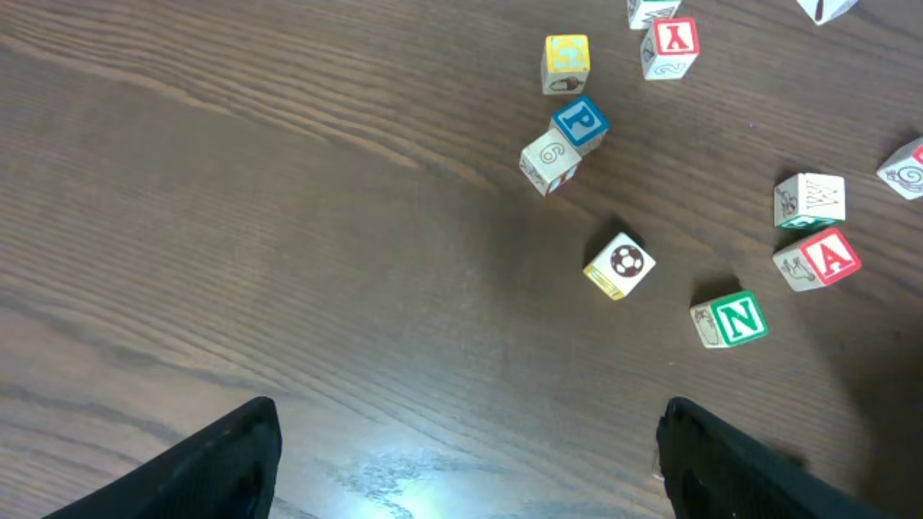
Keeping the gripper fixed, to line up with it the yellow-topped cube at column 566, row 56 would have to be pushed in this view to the left.
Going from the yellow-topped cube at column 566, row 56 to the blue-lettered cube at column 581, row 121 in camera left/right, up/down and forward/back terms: 1cm to the right, 5cm down and 1cm back.
